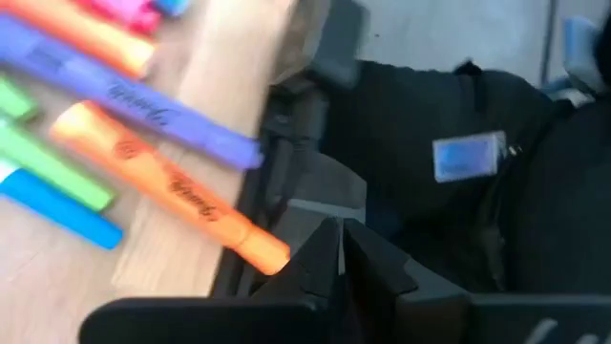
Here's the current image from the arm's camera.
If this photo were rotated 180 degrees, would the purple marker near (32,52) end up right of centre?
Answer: yes
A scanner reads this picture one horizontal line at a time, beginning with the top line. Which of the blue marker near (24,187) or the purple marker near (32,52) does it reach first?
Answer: the purple marker
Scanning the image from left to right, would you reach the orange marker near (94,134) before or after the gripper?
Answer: before
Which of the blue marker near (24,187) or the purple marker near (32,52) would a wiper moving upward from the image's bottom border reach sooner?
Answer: the blue marker
